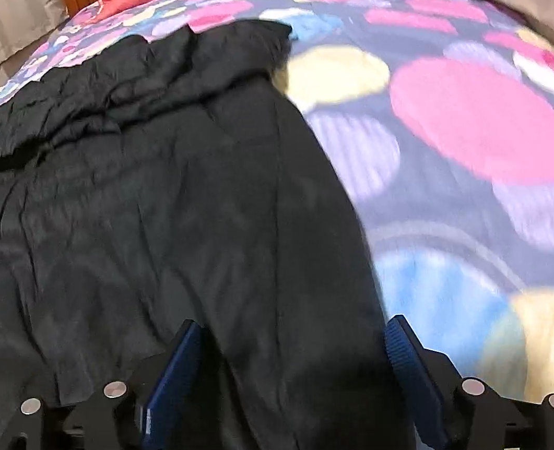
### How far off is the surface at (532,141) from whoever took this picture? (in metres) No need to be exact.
about 0.17 m

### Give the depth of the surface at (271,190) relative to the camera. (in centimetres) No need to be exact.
about 15 cm

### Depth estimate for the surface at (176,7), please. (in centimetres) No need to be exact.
about 66 cm

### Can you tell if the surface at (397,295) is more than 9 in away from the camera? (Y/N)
N

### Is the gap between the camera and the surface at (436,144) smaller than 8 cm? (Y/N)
N

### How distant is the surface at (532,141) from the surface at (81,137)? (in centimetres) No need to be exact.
about 37 cm

